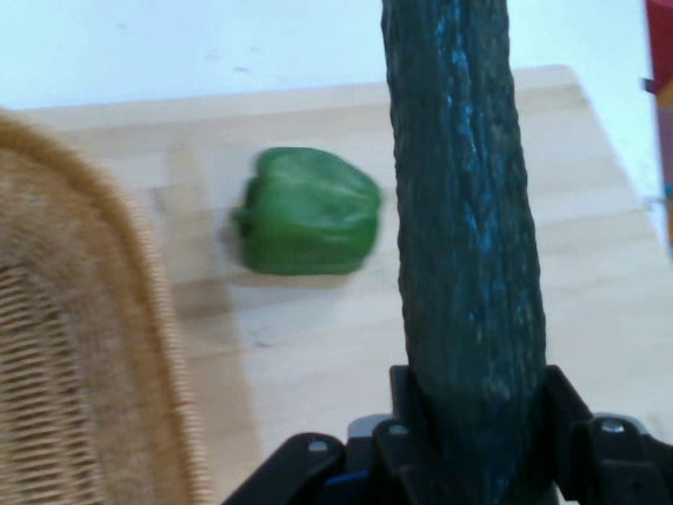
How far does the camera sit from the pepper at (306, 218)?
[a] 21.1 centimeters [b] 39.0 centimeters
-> [b] 39.0 centimeters
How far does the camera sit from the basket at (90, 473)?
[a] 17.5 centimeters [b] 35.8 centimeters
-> [b] 35.8 centimeters
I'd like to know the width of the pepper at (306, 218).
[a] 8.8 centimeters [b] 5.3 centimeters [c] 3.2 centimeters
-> [a] 8.8 centimeters
